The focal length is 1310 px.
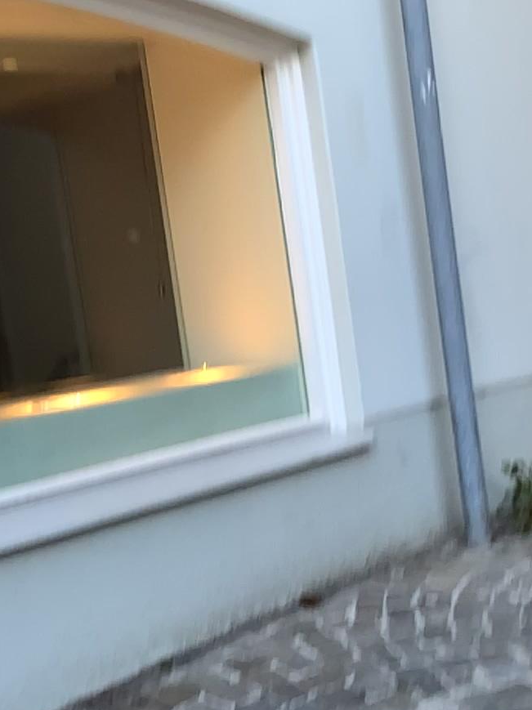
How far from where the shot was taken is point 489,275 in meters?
4.24

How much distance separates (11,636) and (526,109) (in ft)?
8.19

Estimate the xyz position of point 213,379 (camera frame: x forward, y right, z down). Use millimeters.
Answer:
(3830, -153, 72)

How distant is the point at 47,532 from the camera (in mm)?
3089

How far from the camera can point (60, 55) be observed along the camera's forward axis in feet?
13.2

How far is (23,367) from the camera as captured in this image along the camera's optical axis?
329 cm

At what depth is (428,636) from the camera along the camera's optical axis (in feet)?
9.86

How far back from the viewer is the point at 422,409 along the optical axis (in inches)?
156

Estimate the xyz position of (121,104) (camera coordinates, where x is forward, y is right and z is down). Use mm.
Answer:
(4409, -483, -843)

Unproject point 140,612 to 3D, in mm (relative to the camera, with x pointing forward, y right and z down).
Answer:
(3249, -313, 641)

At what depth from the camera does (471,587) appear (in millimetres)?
3281

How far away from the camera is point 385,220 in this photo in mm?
3933

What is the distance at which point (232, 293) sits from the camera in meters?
4.02
